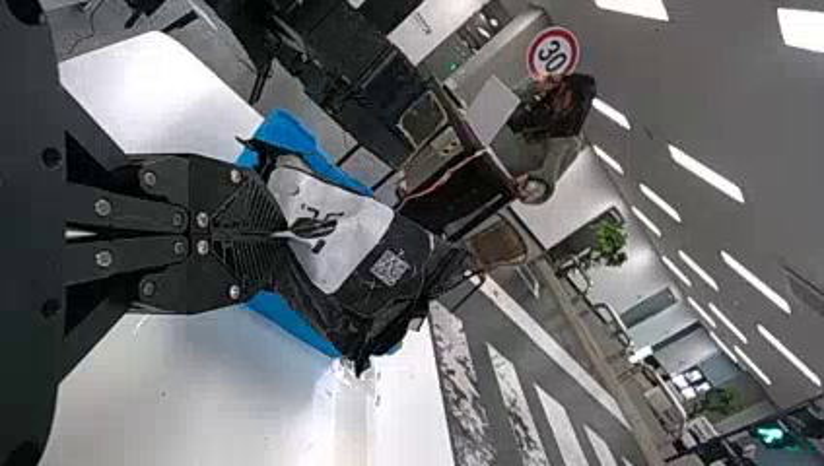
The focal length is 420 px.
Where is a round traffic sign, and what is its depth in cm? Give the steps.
Pixel: (554, 53)
Edges: (527, 54), (578, 54)
Span in pixels = 578 − 527 = 51 px
Physical span ≈ 41.6 cm
Distance from the camera = focal length × physical span ÷ span in pixels = 420 × 41.6 ÷ 51 = 342.6 cm
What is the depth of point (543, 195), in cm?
190.9
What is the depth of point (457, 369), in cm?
252.7
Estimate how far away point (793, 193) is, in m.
3.657
